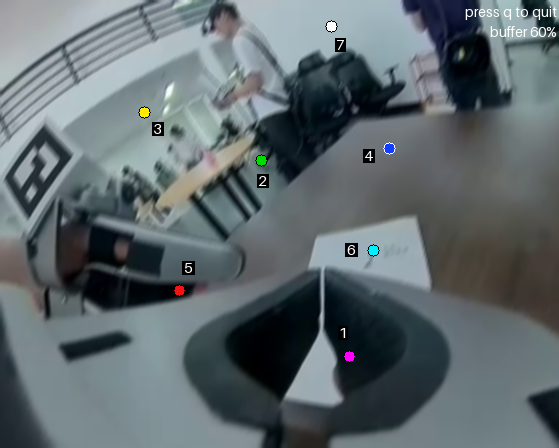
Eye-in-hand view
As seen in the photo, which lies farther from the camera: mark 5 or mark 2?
mark 2

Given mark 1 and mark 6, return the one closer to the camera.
mark 1

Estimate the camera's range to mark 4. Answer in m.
0.50

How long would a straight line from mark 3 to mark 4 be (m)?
4.50

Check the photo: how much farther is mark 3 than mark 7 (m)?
1.56

